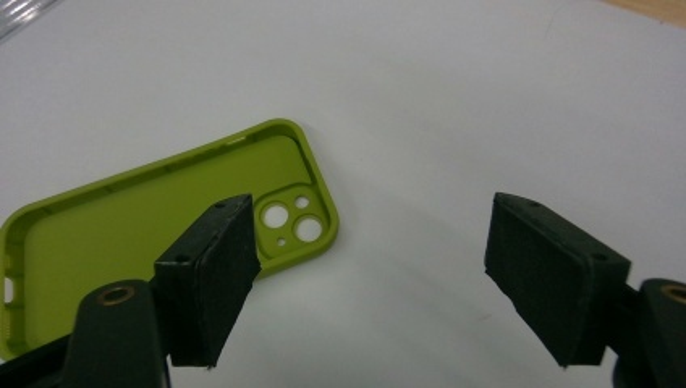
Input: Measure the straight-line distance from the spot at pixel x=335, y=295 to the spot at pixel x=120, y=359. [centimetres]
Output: approx. 11.8 centimeters
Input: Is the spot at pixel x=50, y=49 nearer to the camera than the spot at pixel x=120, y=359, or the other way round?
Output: the spot at pixel x=120, y=359
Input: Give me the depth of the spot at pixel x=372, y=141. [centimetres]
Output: approx. 19.7 centimeters
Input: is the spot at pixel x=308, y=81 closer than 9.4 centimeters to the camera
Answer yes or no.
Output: no
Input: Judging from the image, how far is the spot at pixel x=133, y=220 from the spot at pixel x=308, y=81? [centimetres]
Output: approx. 12.5 centimeters
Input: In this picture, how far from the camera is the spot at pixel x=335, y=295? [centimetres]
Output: approx. 16.3 centimeters
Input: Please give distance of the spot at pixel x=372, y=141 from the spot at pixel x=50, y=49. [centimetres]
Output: approx. 23.0 centimeters
